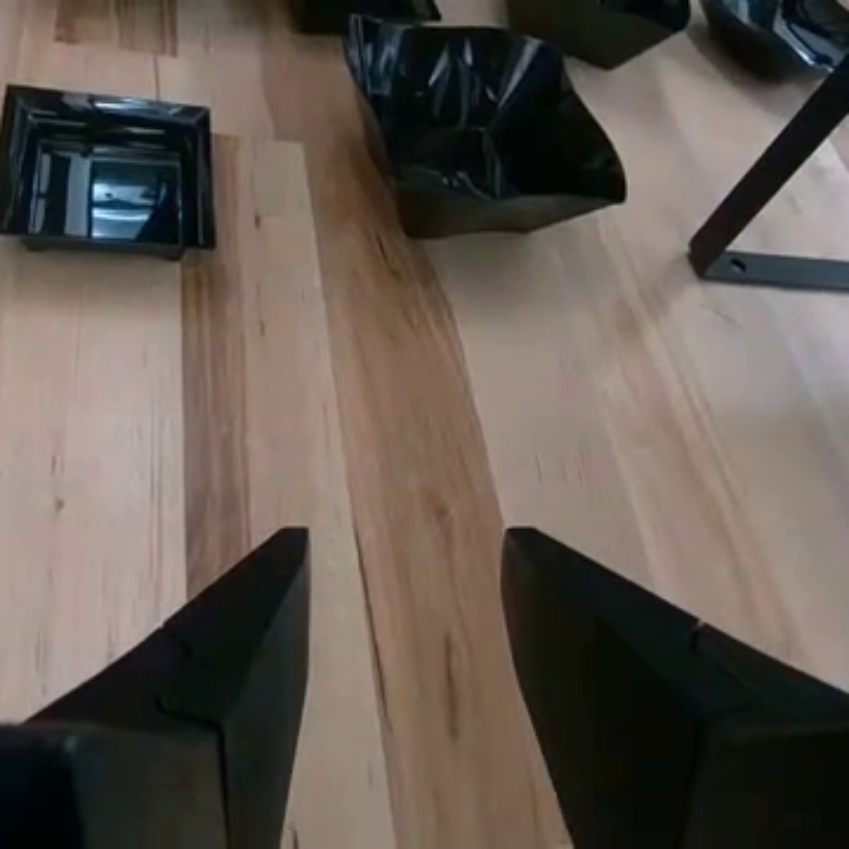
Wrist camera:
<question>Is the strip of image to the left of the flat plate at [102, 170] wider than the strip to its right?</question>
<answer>no</answer>
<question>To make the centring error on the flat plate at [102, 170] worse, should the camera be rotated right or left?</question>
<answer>right</answer>
